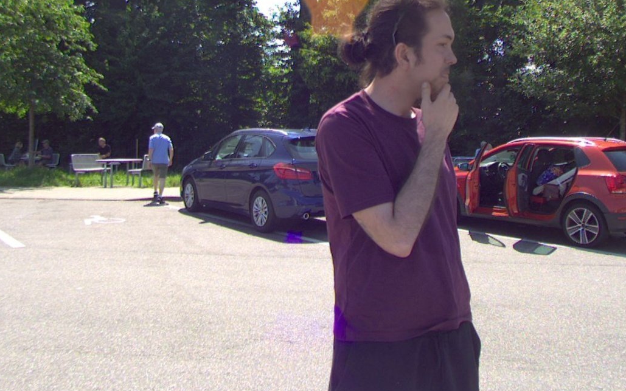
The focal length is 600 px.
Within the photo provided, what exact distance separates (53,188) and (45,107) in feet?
8.94

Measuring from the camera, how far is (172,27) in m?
28.9

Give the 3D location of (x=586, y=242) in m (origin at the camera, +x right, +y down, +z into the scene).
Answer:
(3.71, 0.59, 8.49)

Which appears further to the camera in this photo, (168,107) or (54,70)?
(168,107)

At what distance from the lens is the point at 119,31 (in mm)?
26219

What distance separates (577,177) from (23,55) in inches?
616

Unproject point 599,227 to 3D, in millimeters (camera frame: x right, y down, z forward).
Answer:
(3837, 387, 8363)

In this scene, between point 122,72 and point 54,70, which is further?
point 122,72

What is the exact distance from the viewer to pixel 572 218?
870cm

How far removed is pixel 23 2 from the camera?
1751 cm

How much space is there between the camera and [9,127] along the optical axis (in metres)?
29.3

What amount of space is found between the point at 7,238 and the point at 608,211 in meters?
8.19

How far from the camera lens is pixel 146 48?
26.7m

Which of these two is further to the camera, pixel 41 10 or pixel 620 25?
pixel 41 10

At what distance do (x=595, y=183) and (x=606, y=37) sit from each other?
10.4 meters

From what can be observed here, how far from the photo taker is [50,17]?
17272 millimetres

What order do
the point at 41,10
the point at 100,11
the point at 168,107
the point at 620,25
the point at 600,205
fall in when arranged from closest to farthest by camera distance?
the point at 600,205, the point at 620,25, the point at 41,10, the point at 100,11, the point at 168,107

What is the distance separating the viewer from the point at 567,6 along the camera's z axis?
16.6 m

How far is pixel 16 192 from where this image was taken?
46.9ft

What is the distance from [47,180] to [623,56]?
16.5 m

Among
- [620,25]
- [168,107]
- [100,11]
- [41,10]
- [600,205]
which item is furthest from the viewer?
[168,107]

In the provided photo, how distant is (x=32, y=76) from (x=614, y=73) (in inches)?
670

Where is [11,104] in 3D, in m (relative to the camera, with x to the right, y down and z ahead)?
(-8.54, -2.49, 16.57)
